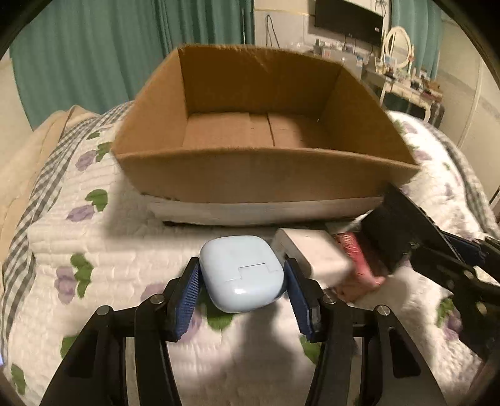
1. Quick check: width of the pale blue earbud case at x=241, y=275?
roughly 4.4 cm
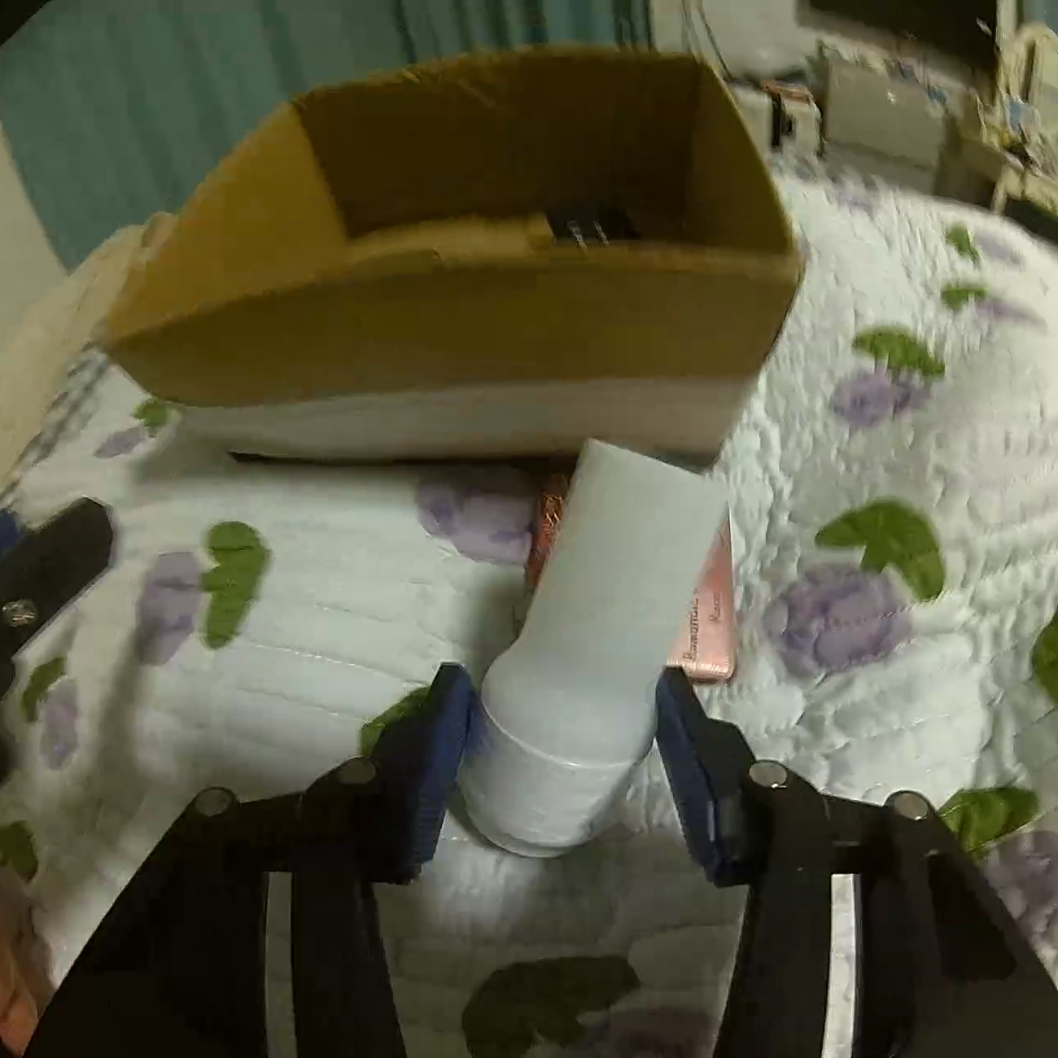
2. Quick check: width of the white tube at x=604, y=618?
roughly 3.3 cm
